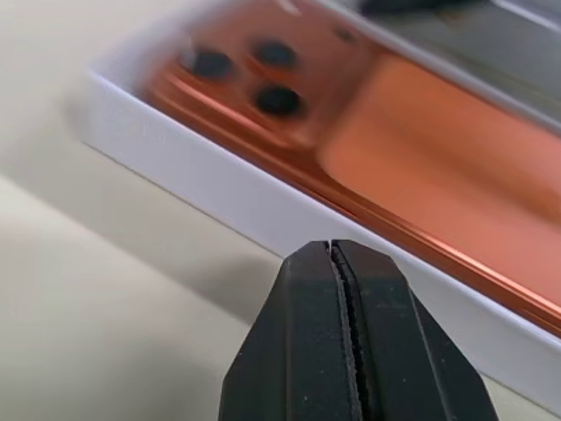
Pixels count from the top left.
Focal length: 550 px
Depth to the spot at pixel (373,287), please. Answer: 7.4 cm.
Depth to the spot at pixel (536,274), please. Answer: 11.8 cm.
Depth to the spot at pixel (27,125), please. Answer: 13.8 cm.
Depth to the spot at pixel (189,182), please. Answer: 13.1 cm.
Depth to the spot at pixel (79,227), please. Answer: 12.2 cm.
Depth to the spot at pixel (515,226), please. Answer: 12.8 cm.
